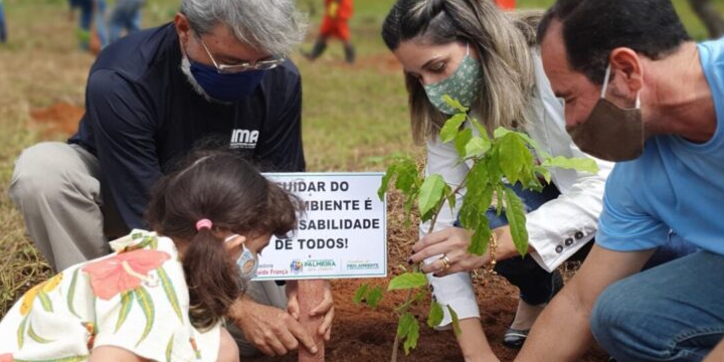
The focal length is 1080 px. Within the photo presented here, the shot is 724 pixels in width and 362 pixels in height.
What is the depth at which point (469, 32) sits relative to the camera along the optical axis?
2.79 m

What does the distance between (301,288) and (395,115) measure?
5.28 metres

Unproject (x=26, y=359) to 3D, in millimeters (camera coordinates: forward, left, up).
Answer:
(2137, 651, -347)

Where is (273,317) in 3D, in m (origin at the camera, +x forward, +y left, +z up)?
(2.89, 0.24, -0.36)

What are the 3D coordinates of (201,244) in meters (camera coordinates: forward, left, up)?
(2.20, 0.32, -0.13)

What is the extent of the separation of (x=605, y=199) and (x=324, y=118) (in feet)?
18.4

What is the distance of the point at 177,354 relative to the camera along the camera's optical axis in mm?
2099

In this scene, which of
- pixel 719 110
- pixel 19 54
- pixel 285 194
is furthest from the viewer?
pixel 19 54

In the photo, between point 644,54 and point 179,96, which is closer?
point 644,54

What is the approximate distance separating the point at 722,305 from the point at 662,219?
23 centimetres

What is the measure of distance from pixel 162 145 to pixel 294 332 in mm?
684

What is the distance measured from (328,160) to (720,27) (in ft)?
43.2

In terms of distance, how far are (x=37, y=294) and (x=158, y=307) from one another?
0.29 metres

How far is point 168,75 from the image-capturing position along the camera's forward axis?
121 inches

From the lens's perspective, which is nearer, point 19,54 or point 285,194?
point 285,194

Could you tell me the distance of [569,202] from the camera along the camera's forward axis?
2861 millimetres

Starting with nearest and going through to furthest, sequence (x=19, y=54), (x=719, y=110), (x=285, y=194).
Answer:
1. (x=719, y=110)
2. (x=285, y=194)
3. (x=19, y=54)

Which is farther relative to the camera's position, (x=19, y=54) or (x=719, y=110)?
(x=19, y=54)

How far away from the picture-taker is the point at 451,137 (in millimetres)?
2380

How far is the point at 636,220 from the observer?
2395mm

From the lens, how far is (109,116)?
295 cm

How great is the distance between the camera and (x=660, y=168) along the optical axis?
2305 millimetres

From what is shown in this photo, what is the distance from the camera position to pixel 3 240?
3835mm
